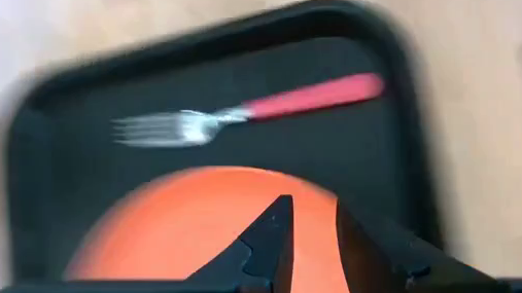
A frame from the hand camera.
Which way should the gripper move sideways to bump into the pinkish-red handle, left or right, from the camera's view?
Right.

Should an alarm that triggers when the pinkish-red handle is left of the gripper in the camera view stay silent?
Yes.

